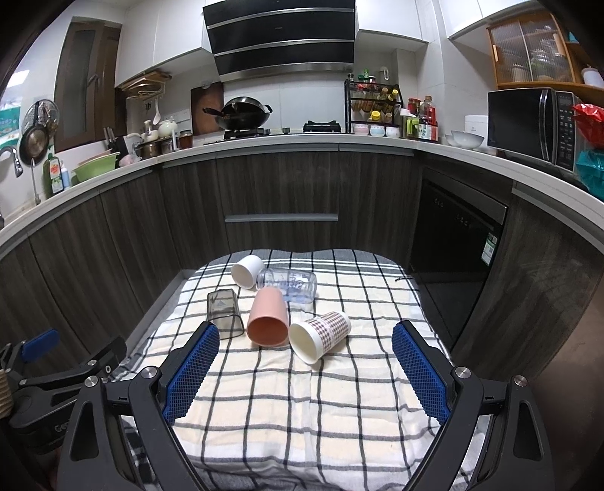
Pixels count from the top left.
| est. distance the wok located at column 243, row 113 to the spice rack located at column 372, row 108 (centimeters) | 78.3 |
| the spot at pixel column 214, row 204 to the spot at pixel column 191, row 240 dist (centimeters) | 28.7 |
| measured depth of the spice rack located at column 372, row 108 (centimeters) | 119.3 |
